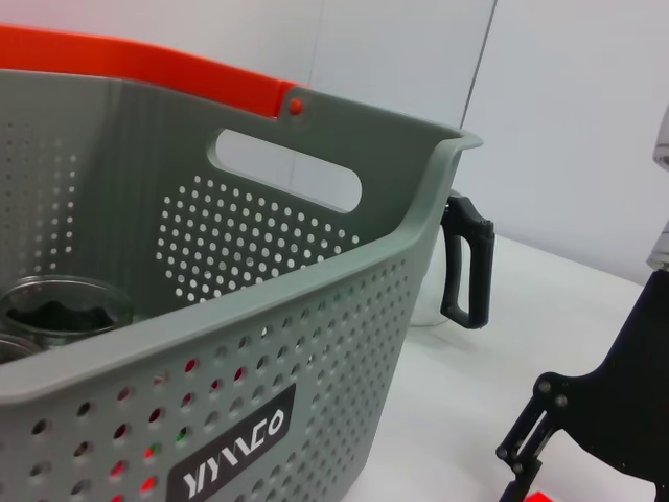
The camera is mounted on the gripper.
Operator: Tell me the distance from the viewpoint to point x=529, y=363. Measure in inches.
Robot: 21.1
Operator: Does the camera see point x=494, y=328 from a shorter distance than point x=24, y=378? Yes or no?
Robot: no
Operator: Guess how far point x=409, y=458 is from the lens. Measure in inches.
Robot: 15.0
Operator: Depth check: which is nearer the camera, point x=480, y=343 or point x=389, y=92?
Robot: point x=480, y=343
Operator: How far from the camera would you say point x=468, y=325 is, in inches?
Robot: 20.7
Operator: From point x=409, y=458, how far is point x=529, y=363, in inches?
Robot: 7.8
